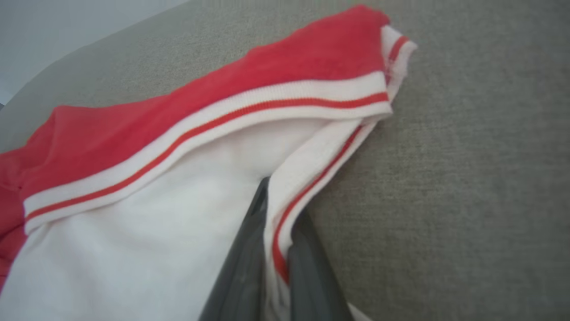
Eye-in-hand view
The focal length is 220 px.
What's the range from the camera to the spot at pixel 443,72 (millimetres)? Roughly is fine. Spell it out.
ninety-one millimetres
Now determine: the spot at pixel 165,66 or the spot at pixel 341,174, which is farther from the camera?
the spot at pixel 165,66
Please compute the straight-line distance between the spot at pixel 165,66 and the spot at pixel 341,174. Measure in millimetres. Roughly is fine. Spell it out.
one hundred sixty-seven millimetres
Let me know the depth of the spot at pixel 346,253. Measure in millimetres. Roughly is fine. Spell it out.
seventy-six millimetres
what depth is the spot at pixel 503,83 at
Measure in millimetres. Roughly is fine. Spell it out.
eighty-two millimetres
